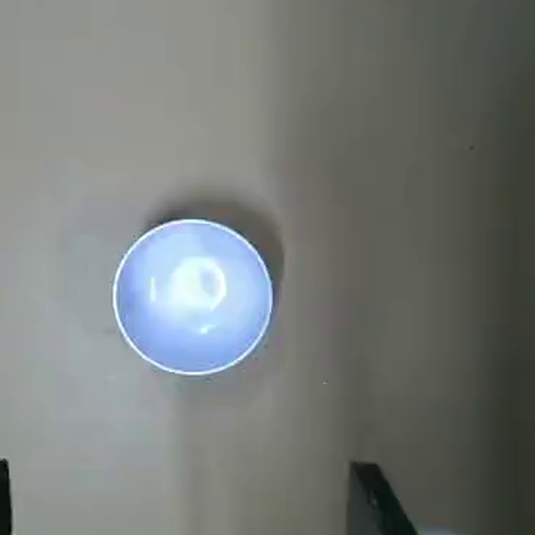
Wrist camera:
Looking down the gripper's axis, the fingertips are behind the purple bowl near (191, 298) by 376 mm.
